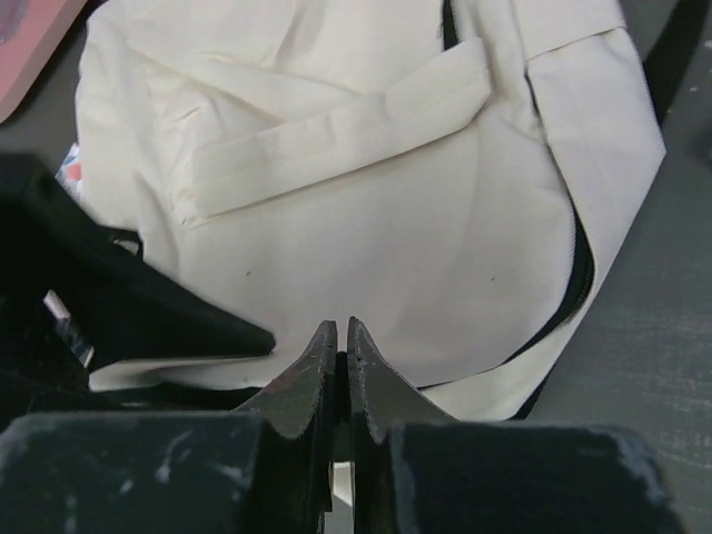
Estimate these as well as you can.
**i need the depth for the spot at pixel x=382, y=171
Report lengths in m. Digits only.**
0.255

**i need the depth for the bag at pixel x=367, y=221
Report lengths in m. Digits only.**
0.262

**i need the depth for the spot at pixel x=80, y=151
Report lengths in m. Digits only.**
0.374

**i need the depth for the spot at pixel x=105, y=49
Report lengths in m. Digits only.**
0.350

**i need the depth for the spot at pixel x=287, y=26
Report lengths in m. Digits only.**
0.275

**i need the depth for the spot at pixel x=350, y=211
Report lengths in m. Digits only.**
0.264

